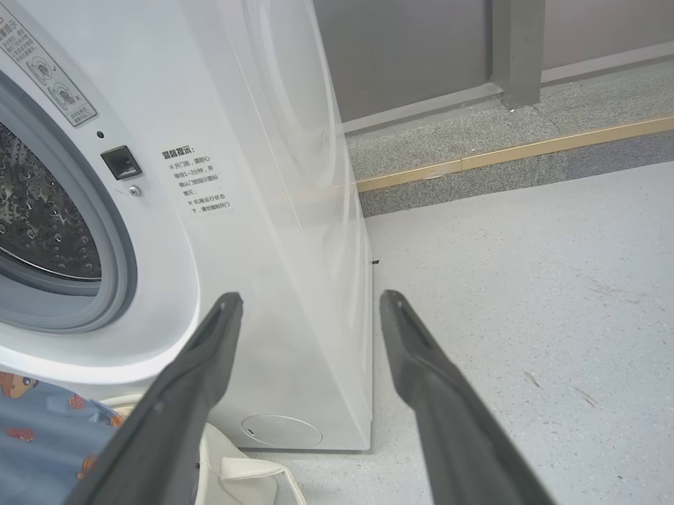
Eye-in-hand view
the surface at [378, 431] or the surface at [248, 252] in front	surface at [248, 252]
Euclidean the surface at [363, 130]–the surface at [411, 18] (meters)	0.344
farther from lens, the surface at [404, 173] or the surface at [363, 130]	surface at [363, 130]
